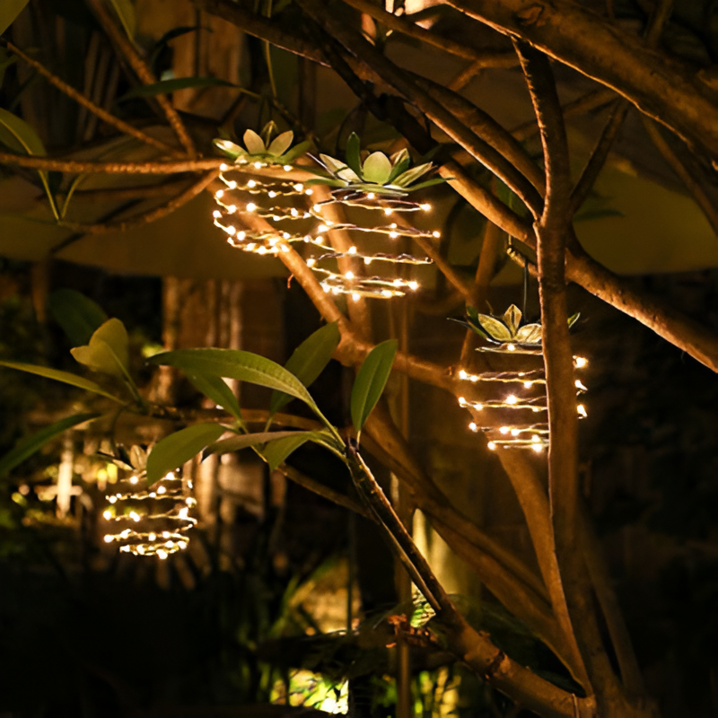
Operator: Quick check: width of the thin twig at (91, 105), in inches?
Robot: 0.7 inches
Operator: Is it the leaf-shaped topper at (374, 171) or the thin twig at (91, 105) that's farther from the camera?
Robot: the thin twig
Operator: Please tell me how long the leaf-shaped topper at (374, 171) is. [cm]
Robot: 18.2 centimeters
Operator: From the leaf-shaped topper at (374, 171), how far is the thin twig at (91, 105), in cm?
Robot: 82.7 centimeters
